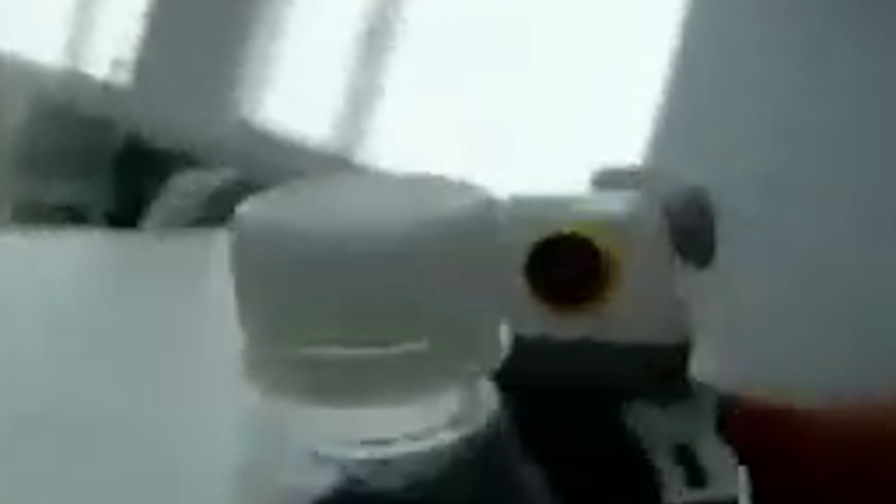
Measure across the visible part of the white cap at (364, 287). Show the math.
Real size ≈ 3.1 cm
Edge pixels: (236, 287), (505, 287)
Apparent size = 505 − 236 = 269 px
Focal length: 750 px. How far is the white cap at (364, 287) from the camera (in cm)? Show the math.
Depth = focal length × real size / apparent size = 750 × 3.1 / 269 = 8.6 cm
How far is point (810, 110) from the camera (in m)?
2.195
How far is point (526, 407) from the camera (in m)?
0.230
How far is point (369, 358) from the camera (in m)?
0.083
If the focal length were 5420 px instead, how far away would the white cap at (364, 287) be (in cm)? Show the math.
Depth = focal length × real size / apparent size = 5420 × 3.1 / 269 = 62.5 cm
